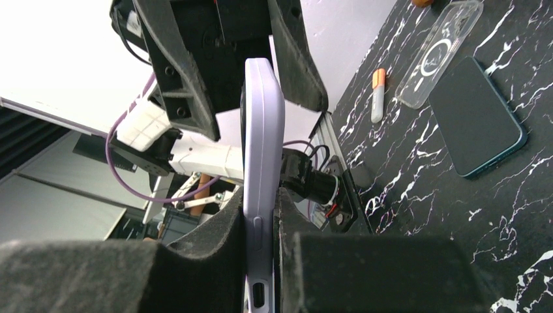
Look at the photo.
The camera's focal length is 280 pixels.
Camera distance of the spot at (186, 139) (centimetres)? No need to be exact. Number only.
54
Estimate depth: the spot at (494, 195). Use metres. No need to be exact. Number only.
0.26
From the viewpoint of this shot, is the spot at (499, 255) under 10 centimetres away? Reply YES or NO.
NO.
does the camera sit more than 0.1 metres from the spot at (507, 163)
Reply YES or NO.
YES.
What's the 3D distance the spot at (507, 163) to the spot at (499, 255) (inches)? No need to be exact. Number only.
3
